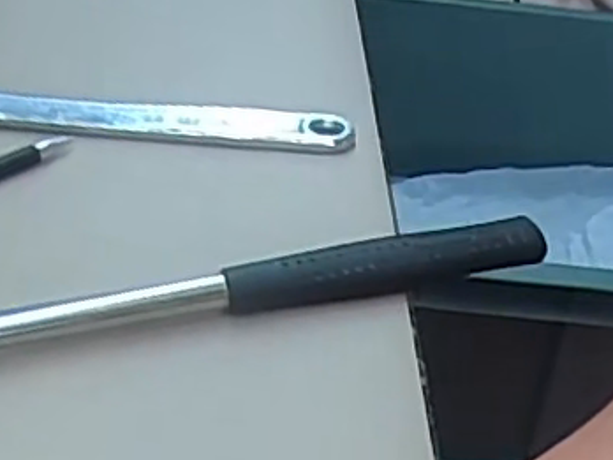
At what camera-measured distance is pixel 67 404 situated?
0.327 meters

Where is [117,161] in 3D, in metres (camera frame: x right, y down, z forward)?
(-0.083, -0.030, 0.454)

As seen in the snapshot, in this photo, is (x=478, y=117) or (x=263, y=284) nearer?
(x=263, y=284)

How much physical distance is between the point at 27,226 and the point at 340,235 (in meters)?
0.134

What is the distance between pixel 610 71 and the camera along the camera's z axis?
32.31 inches

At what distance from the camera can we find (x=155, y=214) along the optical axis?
1.483 ft

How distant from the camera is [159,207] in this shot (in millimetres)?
452

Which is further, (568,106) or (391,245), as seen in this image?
(568,106)

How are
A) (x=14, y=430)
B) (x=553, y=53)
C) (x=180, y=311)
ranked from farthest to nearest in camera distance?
(x=553, y=53)
(x=180, y=311)
(x=14, y=430)

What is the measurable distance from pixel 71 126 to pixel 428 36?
42.0 cm

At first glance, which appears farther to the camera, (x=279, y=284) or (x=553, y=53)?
(x=553, y=53)

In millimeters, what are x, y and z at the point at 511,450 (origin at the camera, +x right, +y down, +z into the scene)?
(126, 135, 622)

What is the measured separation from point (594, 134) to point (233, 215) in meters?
0.504

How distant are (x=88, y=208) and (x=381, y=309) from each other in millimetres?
143

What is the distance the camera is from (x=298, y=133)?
0.464m

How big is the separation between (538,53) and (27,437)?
0.601 m

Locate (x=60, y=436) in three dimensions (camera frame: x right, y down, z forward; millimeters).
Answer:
(-75, 63, 318)

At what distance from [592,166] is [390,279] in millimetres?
513

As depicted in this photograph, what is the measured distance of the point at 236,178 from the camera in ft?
1.501

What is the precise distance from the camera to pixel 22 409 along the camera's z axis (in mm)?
325

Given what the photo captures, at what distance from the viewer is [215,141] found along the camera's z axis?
0.463 meters

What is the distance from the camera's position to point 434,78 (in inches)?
33.36

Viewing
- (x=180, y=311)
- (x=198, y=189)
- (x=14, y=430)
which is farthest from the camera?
(x=198, y=189)
